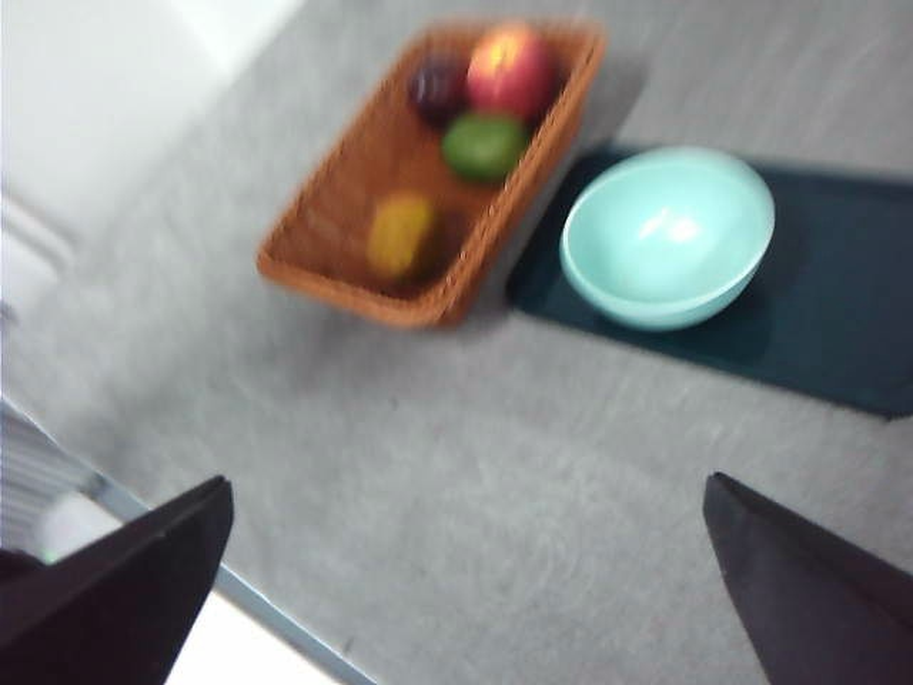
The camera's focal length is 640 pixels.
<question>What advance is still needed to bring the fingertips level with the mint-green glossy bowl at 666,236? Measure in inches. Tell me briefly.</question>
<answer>The mint-green glossy bowl at 666,236 is 13.0 inches ahead.</answer>
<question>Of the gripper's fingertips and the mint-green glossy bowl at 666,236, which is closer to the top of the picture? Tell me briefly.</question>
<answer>The mint-green glossy bowl at 666,236 is closer to the top edge than the gripper's fingertips.</answer>
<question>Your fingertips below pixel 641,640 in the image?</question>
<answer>No.</answer>
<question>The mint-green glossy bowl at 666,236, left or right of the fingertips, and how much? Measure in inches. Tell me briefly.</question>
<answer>Something like 5.3 inches right.</answer>
